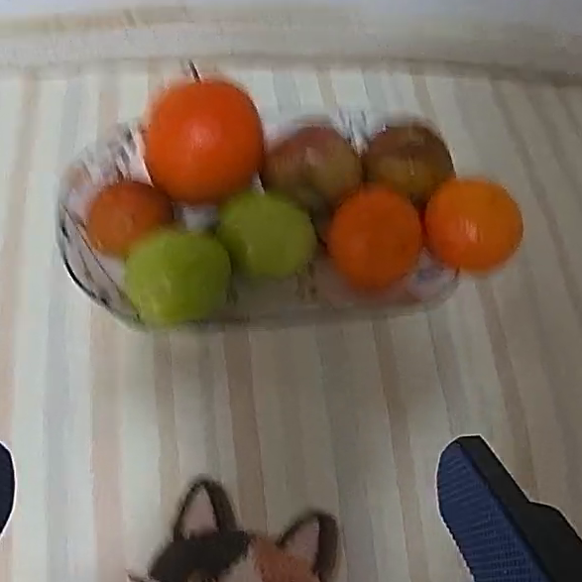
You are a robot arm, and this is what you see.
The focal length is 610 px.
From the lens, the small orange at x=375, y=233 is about 35.2 cm away.
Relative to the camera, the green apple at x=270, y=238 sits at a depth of 35.2 cm.
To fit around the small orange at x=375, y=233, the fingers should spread 6.1 cm.
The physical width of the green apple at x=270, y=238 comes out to 5.1 cm.
